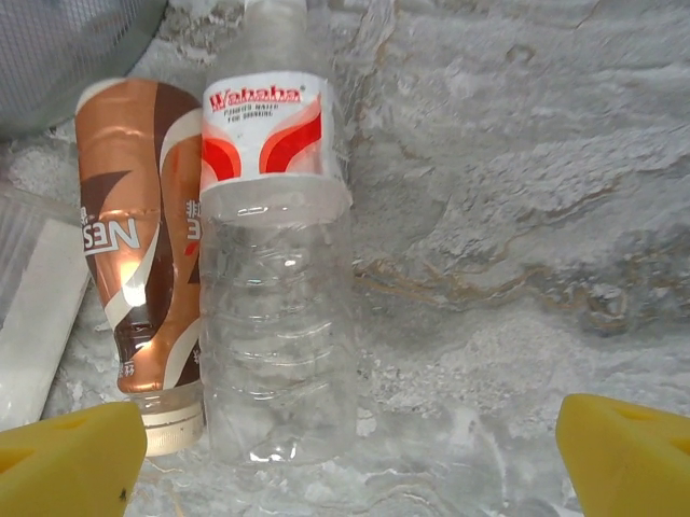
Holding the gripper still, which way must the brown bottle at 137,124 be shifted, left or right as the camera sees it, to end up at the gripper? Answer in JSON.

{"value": "right"}

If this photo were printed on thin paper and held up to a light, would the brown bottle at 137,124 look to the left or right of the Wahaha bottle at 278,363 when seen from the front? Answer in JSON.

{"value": "left"}

